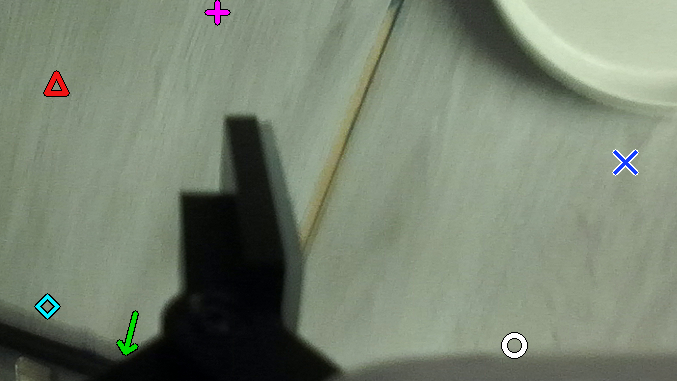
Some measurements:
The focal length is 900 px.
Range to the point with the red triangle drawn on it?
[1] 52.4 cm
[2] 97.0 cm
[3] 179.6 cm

1

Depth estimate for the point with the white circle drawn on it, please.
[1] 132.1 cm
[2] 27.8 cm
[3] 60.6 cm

3

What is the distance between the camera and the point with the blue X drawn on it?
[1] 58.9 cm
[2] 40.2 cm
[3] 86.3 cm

1

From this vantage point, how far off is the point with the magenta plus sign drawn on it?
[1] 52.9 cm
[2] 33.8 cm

1

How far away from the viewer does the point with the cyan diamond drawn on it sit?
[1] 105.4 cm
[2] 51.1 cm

2

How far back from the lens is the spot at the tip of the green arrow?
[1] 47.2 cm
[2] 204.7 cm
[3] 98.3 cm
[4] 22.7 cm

1

